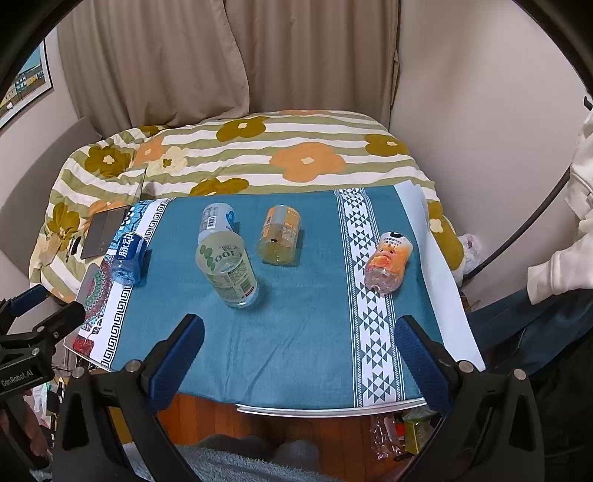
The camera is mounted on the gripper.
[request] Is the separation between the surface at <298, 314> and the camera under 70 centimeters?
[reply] Yes.
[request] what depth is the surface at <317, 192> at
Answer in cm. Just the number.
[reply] 48.4
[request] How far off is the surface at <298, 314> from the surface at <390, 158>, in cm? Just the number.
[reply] 80.3
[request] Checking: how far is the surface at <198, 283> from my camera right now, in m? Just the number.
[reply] 0.356
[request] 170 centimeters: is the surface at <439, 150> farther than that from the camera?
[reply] No.
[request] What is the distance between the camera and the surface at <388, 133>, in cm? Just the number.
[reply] 101.1
